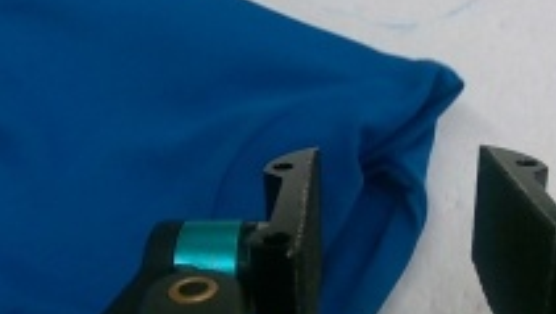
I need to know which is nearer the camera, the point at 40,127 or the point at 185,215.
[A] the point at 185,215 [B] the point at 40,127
A

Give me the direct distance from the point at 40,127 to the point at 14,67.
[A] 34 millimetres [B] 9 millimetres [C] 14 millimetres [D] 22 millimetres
A

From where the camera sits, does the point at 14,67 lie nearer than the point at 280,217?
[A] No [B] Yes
A

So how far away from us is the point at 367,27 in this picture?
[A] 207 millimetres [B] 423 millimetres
A

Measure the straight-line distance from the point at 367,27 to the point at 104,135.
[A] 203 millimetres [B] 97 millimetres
B

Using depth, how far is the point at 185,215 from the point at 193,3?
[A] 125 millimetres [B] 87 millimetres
B

